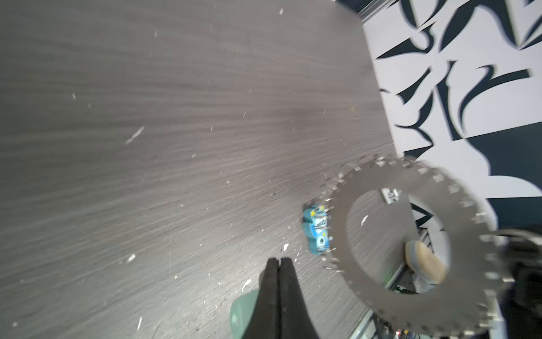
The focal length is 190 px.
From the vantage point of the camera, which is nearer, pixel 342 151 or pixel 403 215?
pixel 342 151

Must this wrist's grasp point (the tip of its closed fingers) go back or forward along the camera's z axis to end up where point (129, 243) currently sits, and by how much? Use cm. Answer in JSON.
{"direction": "forward", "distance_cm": 9.1}

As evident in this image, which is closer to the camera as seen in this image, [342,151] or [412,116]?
[342,151]

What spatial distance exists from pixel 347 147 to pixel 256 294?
0.340 m

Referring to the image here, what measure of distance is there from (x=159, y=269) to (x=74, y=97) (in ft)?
0.581

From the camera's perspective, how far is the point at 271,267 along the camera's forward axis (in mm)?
84

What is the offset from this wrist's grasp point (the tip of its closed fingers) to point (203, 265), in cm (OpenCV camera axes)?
(-8.6, 6.2, 12.6)

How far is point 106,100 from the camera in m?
0.194

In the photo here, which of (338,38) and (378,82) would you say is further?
(378,82)

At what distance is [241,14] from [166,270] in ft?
1.213

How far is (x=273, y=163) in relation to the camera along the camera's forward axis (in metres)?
0.309

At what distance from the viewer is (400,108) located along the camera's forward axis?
0.647 metres

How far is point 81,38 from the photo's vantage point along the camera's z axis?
0.627ft

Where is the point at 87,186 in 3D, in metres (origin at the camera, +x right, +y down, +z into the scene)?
(-0.177, 0.022, 0.175)

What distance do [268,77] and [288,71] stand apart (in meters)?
0.057

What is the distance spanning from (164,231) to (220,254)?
71 mm

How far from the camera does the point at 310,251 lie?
0.321 meters

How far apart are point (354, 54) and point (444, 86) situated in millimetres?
278

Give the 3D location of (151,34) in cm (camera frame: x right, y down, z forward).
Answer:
(-15.5, -14.5, 23.1)

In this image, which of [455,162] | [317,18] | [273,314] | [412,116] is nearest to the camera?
[273,314]

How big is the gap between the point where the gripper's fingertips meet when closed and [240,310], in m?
0.183

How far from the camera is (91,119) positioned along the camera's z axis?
18.5 centimetres

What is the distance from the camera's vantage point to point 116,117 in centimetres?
19.7

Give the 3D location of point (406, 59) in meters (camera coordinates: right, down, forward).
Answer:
(0.418, -0.312, 0.614)

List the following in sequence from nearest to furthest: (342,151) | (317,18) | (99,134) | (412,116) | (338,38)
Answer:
(99,134) < (342,151) < (317,18) < (338,38) < (412,116)

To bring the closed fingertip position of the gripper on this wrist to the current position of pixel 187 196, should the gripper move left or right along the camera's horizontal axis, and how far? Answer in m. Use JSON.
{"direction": "left", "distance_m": 0.106}

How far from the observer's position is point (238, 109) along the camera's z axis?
287 mm
